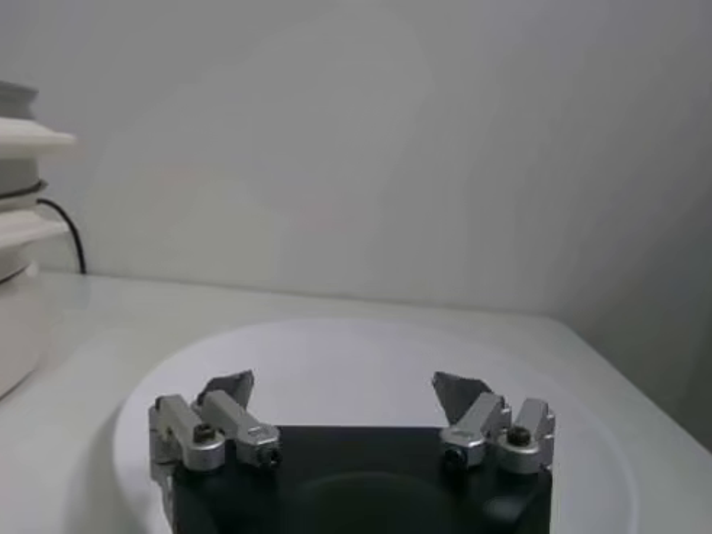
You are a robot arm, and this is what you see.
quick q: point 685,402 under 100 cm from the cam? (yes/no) Yes.
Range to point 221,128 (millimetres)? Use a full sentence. Point 221,128 appears at a camera distance of 566 mm.
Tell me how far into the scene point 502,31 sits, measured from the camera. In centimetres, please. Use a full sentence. The distance between the lens and point 502,31 is 53 cm.
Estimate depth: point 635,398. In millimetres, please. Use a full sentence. The range from the camera to point 635,398 is 433 mm.
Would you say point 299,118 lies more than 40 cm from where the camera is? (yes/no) Yes.
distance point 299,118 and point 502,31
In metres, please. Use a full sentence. The Euclidean distance from point 299,118 to point 502,31 measures 0.24 m.
